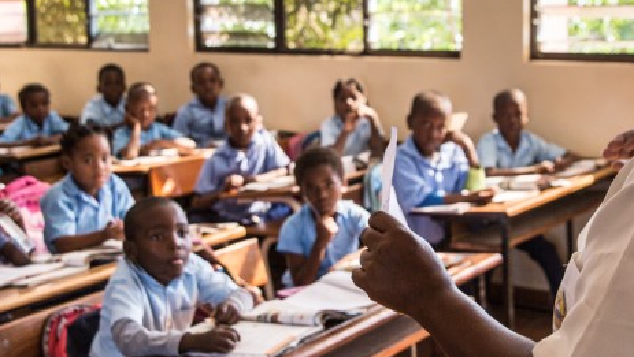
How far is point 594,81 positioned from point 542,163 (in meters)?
0.48

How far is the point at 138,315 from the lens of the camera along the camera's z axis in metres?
2.83

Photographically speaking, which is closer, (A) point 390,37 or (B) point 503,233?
(B) point 503,233

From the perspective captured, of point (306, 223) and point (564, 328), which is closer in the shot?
point (564, 328)

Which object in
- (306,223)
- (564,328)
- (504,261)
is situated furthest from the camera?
(504,261)

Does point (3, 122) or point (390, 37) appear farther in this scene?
point (3, 122)

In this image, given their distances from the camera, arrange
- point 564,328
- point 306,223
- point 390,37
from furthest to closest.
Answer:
1. point 390,37
2. point 306,223
3. point 564,328

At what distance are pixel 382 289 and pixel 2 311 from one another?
7.35 feet

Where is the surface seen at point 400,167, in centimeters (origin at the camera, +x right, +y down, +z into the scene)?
(38, -5, 498)

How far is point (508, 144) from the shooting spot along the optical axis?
5.39m

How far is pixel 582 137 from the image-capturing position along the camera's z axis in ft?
17.6

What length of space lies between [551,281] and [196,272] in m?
2.80

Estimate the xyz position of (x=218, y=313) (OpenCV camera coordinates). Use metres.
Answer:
(-0.25, 0.34, 2.77)

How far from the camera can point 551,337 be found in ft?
3.29

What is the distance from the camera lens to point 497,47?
5563 mm

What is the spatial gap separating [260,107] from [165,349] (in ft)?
13.9

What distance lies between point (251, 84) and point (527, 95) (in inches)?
76.6

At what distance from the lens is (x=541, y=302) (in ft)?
18.3

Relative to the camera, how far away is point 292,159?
5984 millimetres

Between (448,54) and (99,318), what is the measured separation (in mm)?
3291

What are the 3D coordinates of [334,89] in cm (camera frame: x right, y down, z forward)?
(10, -48, 595)

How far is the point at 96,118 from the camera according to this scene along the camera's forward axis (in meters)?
7.06

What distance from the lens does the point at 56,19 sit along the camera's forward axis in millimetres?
7999
